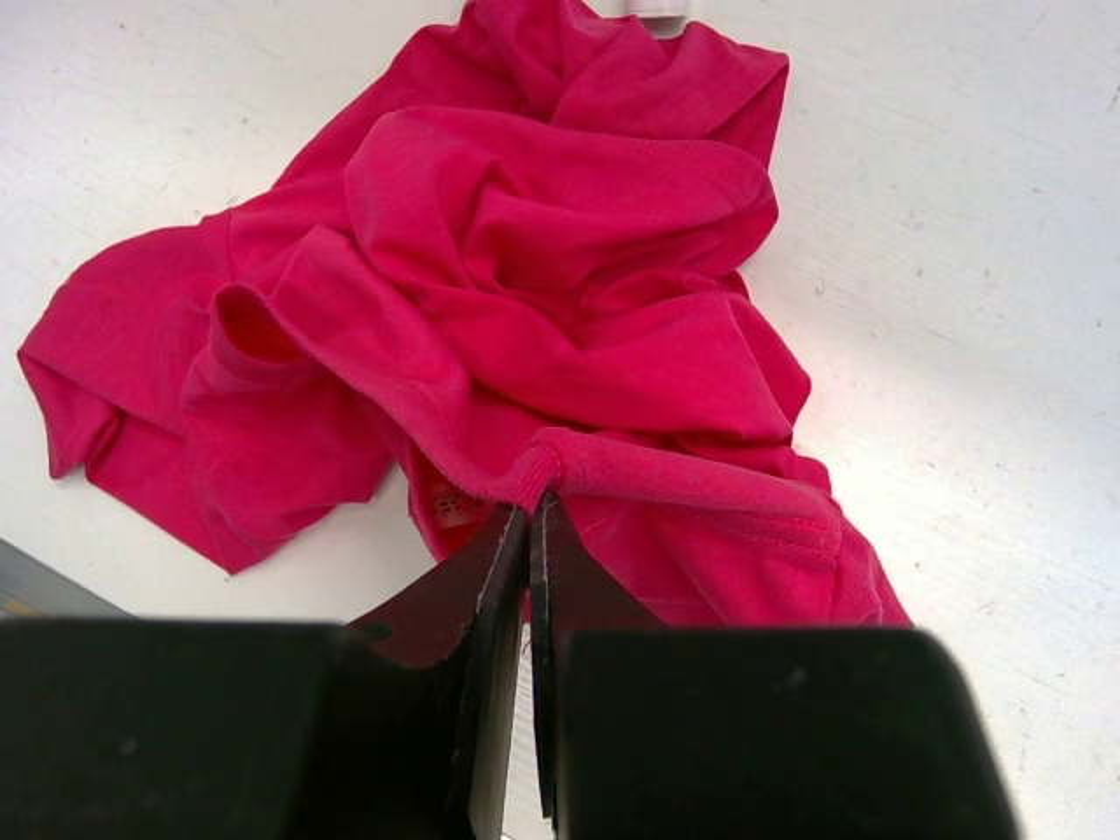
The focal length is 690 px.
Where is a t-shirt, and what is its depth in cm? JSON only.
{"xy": [525, 279], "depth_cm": 28.6}
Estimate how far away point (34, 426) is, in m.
0.342
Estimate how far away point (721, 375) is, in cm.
27.2
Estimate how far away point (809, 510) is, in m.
0.225
